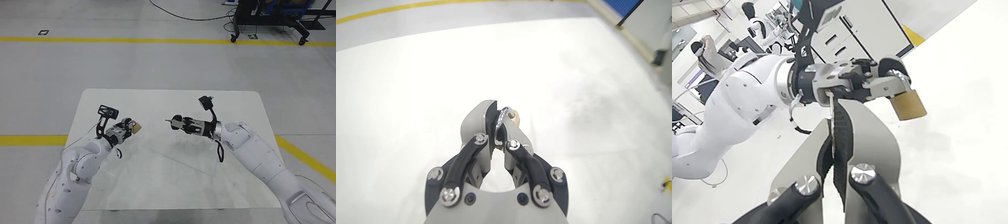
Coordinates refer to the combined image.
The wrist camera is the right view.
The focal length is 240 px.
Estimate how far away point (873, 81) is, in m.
0.30
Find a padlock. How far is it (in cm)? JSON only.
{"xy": [908, 105], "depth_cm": 29.4}
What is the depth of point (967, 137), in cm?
31.6
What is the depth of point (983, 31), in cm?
45.2
